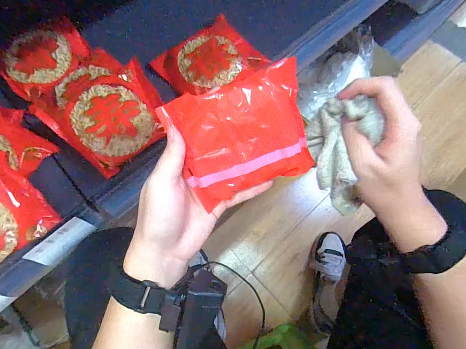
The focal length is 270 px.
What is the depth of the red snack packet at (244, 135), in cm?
25.6
